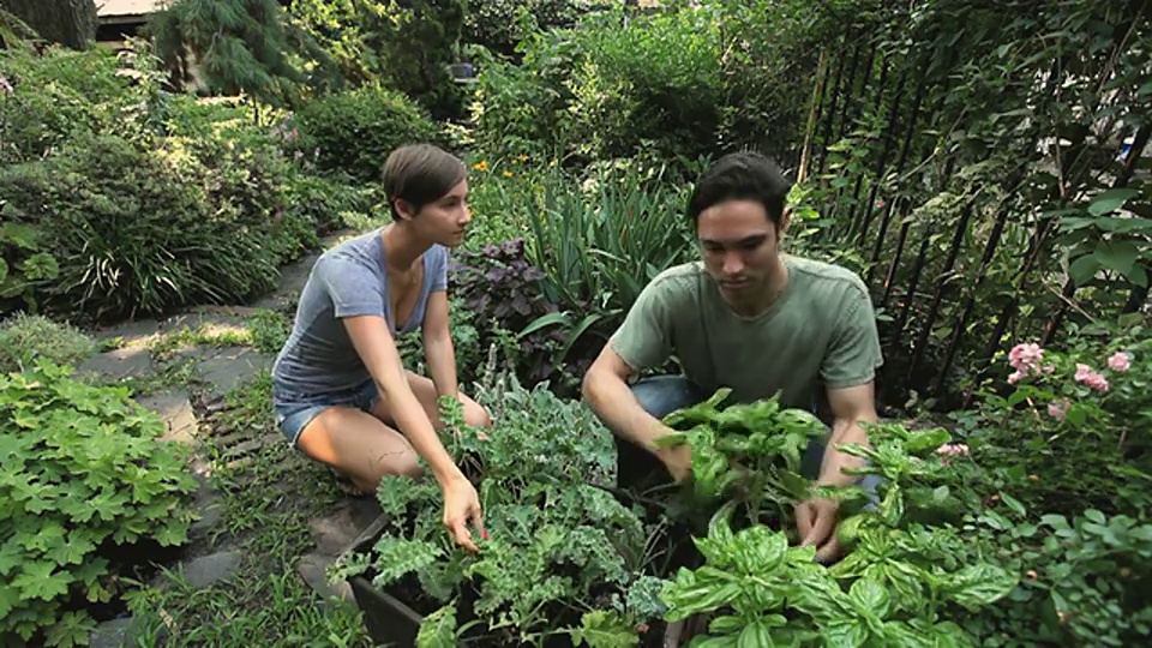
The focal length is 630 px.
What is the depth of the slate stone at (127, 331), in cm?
365.0
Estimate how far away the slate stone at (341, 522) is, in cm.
216.6
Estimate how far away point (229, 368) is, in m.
3.270
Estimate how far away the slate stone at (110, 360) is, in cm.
324.2
